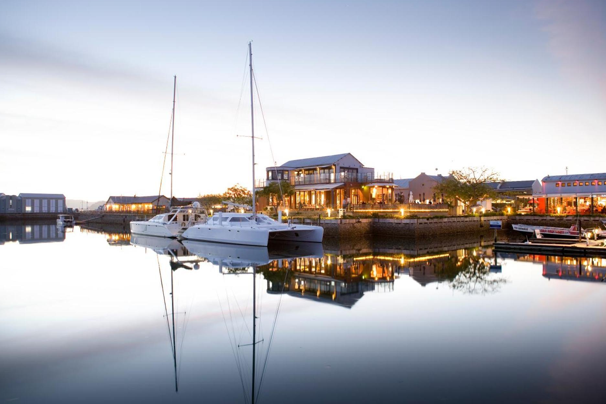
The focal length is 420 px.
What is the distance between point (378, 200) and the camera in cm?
5227

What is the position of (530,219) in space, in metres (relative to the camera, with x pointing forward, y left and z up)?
(50.27, -27.45, -2.07)

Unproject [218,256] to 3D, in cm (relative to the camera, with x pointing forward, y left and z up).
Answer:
(2734, 558, -358)

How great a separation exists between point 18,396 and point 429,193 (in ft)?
229

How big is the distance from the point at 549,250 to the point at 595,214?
973 inches

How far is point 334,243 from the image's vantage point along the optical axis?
36.2m

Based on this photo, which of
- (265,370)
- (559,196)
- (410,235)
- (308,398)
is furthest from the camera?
(559,196)

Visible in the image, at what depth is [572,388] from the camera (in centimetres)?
735

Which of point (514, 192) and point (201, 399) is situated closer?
point (201, 399)

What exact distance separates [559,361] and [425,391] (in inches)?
140

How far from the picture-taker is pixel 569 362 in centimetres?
873

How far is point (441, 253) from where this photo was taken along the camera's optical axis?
29951mm

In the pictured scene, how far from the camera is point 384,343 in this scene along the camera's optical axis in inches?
395

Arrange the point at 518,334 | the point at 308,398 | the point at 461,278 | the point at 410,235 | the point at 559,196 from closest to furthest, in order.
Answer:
the point at 308,398, the point at 518,334, the point at 461,278, the point at 410,235, the point at 559,196

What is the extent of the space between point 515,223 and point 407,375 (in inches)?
1926

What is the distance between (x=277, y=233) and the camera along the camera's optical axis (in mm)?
32540

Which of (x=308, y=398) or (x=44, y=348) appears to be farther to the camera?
(x=44, y=348)

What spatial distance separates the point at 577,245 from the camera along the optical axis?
2733cm

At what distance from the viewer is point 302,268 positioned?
22.3 m

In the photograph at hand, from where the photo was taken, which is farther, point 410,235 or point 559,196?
point 559,196

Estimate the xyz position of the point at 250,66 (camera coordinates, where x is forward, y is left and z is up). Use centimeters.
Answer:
(3169, 399, 1025)

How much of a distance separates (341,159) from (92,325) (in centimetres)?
4457

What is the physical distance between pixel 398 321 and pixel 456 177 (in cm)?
4904
